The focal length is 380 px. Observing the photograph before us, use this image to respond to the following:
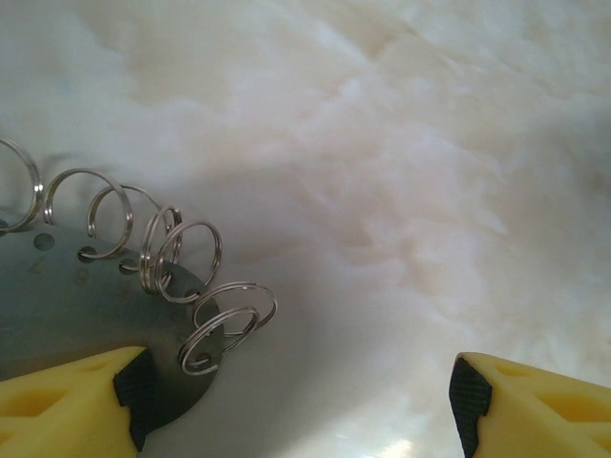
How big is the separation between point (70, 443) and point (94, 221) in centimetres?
5.4

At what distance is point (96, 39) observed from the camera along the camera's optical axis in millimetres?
108

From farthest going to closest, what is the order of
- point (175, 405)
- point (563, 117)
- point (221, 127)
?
1. point (563, 117)
2. point (221, 127)
3. point (175, 405)

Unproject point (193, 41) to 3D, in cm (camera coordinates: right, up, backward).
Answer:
(-3.4, 6.1, -12.0)

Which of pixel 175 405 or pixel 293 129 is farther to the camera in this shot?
pixel 293 129

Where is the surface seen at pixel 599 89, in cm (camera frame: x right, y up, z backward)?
(17.2, 8.2, -21.3)

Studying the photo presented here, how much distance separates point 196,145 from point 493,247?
0.124 metres

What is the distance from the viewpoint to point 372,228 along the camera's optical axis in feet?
0.439

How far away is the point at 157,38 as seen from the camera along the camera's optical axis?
4.52 inches

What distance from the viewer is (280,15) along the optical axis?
0.135 m

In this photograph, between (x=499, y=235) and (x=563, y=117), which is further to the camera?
(x=563, y=117)

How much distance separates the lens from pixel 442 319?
13.8cm

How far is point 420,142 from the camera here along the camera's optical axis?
0.494 feet

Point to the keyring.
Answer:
(127,214)

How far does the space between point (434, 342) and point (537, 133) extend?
122 mm

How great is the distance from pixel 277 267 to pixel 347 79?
0.077 meters

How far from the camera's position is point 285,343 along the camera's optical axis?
0.372ft

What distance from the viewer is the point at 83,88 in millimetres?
104
